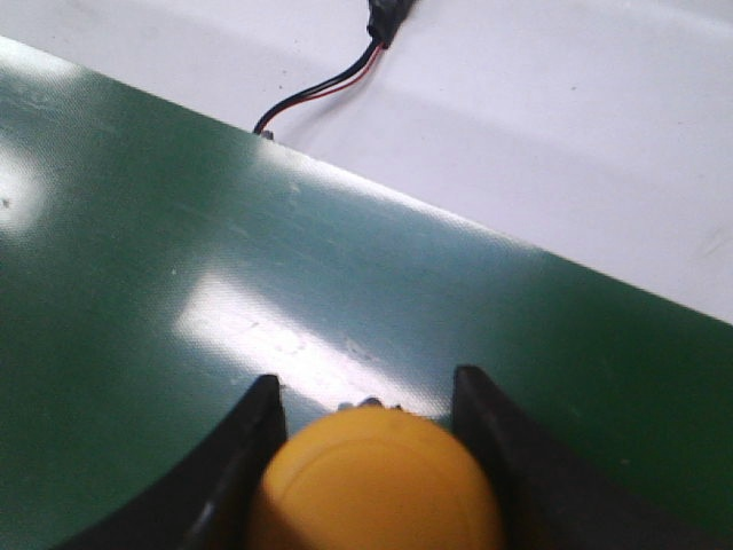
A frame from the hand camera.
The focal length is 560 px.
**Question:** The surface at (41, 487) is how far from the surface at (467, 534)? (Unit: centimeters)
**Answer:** 13.9 centimeters.

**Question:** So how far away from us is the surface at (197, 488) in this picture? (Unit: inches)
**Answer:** 3.0 inches.

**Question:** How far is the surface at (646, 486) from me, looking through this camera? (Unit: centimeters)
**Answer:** 14.5 centimeters.

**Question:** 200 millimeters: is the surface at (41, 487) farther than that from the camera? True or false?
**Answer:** False.

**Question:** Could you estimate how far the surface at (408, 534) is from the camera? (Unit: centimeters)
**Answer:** 8.0 centimeters.

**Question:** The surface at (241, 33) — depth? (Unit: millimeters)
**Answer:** 293 millimeters.

